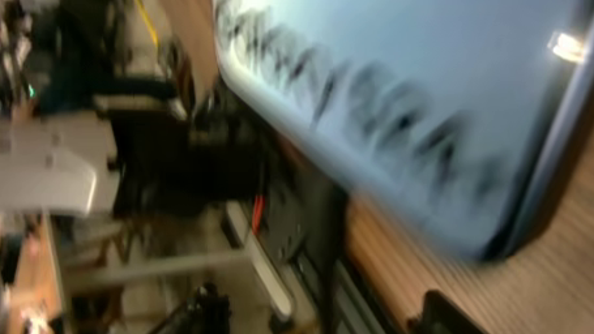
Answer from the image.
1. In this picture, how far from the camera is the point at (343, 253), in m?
0.373 m
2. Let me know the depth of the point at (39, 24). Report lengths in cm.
308.0 cm
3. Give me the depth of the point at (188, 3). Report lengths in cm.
61.6 cm
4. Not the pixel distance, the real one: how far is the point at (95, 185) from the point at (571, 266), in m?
0.325 m
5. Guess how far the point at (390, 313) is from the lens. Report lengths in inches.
13.1 in
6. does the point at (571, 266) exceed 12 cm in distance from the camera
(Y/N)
Y
